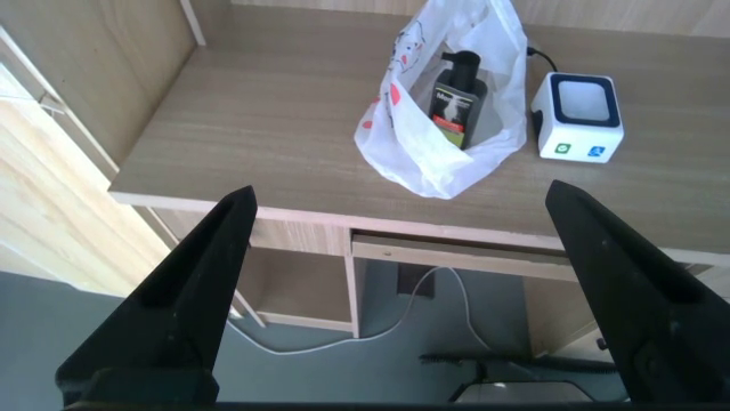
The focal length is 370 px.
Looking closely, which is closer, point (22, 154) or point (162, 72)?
point (22, 154)

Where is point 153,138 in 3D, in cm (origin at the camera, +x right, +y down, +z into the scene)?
(-29.1, -10.4, 53.1)

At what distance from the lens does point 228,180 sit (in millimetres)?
487

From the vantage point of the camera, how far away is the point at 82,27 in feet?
1.464

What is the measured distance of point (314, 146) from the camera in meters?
0.523

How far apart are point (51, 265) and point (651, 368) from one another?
46.29 inches

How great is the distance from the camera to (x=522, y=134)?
488 millimetres

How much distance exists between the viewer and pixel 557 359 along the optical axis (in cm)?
96.8

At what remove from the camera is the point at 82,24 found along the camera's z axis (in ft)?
1.462

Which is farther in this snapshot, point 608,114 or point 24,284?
point 24,284

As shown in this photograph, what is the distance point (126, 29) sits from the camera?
0.508m

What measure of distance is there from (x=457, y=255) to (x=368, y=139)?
21.5 cm

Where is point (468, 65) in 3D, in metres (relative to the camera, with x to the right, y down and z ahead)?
(0.117, -0.163, 0.421)

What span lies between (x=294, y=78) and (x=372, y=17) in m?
0.218

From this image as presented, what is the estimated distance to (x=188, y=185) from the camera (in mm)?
484

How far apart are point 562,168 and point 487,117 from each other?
4.83 inches

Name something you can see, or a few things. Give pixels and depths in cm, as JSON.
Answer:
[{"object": "scanner", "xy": [580, 112], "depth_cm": 48.6}]

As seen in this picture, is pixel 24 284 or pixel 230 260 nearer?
pixel 230 260
